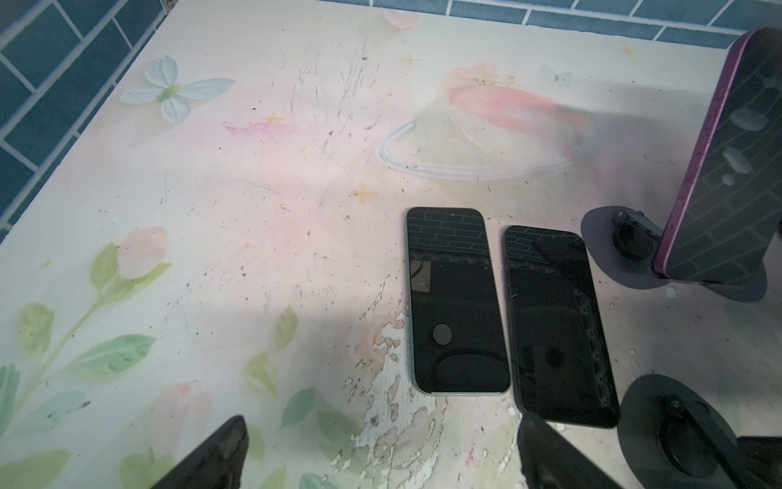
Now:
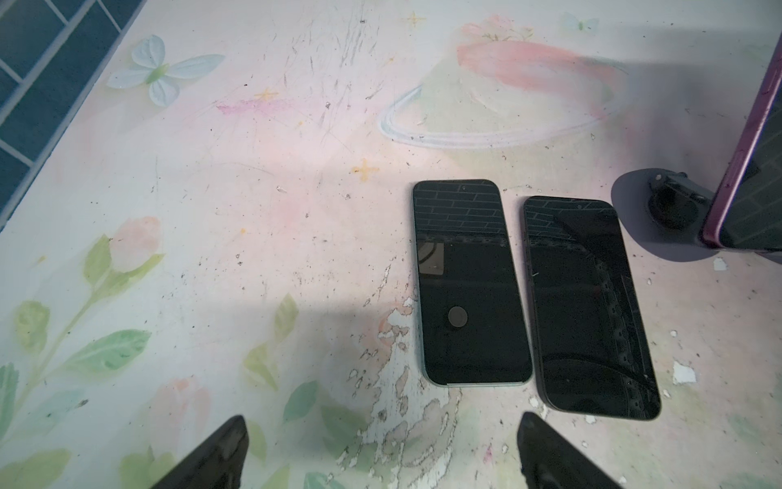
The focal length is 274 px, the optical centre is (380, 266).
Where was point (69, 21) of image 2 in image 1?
[84, 37]
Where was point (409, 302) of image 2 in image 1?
[402, 317]
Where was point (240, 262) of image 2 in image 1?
[244, 273]
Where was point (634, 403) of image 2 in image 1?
[599, 413]
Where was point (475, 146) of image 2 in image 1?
[463, 177]
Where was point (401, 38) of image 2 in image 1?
[399, 76]
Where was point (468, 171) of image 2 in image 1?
[457, 200]
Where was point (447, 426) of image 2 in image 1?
[434, 432]
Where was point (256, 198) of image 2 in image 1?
[261, 214]
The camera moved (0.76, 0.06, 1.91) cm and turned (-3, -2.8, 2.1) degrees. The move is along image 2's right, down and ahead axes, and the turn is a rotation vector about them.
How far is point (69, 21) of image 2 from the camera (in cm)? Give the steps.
In image 1: (84, 37)
Lens distortion: small, but non-square pixels can throw off triangulation
Estimated depth: about 32.3 cm
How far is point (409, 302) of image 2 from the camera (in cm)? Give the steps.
In image 1: (402, 317)
Lens distortion: small
Without the rotation = (402, 317) rotated by (3, 2.8, -2.1) degrees = (417, 301)
Disparity in x = 417 - 409 = 8 px, too small to triangulate
Estimated depth: about 20.2 cm
